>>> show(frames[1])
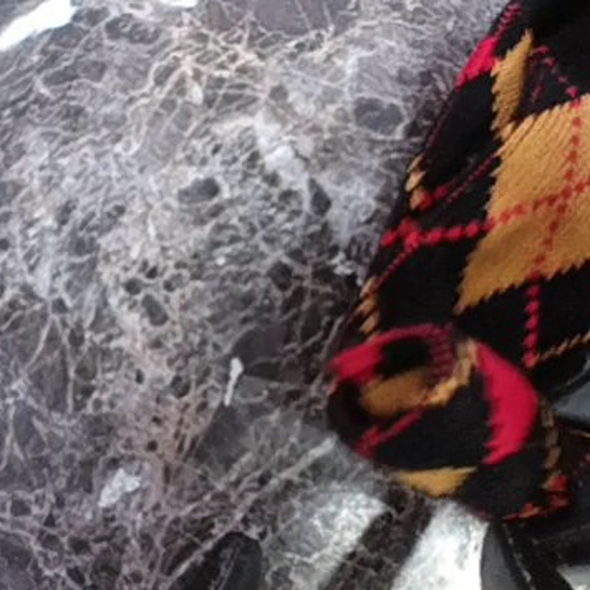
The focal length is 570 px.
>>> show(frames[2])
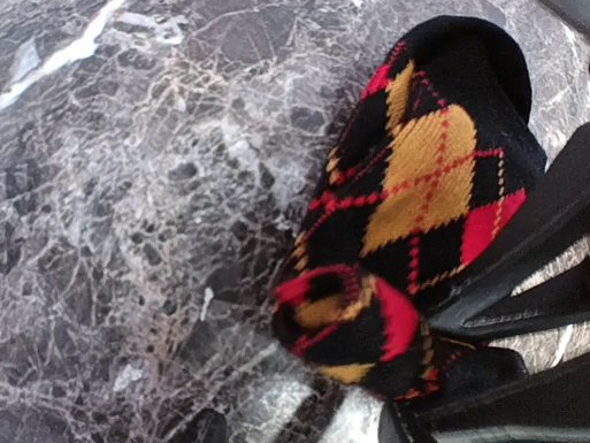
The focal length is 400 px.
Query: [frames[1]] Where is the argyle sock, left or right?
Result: right
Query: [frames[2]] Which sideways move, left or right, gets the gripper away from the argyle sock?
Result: left
